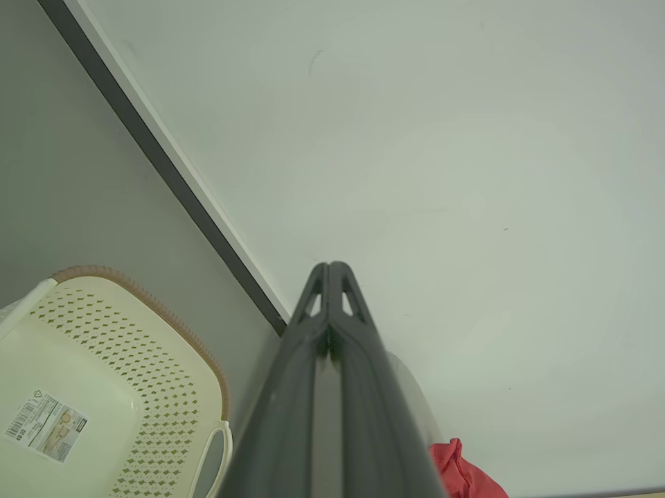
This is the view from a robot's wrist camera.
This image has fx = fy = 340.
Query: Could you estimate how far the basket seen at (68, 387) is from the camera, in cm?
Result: Roughly 40.5 centimeters
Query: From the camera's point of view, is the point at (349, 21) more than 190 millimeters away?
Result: Yes
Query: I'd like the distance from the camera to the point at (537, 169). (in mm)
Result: Roughly 555 millimeters
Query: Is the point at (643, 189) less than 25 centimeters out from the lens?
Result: No
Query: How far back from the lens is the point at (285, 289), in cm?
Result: Roughly 76.5 centimeters
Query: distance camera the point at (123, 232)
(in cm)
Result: Roughly 54.0 centimeters
